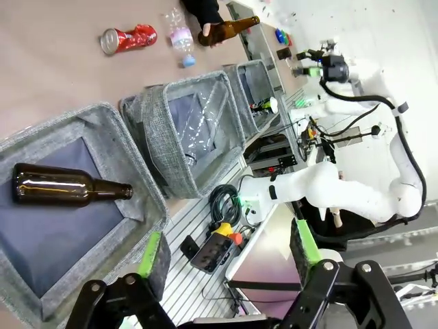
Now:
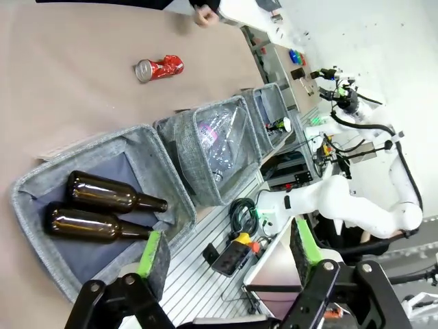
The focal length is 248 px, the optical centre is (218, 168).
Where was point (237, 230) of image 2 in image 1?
[218, 220]
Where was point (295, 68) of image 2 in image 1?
[281, 48]
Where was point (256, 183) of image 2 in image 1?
[239, 168]
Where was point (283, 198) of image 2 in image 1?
[268, 186]
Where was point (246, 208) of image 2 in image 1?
[228, 195]
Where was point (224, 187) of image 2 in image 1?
[202, 176]
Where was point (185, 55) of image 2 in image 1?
[159, 25]
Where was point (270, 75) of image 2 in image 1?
[254, 55]
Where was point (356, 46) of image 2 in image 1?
[345, 29]
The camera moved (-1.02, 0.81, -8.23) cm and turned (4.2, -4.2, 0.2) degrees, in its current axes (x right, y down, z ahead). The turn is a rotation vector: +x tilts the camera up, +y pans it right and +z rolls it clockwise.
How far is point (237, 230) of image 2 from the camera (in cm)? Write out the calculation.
In image 1: (218, 220)
Lens distortion: small
With the camera's turn undone = (218, 220) rotated by (-4.2, 4.2, -0.2) degrees = (237, 239)
Parallax in y = 239 - 230 = 9 px, too small to triangulate
Depth ~ 91.1 cm
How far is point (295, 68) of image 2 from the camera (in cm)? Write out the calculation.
In image 1: (281, 48)
Lens distortion: too large to triangulate
Depth ~ 201.4 cm
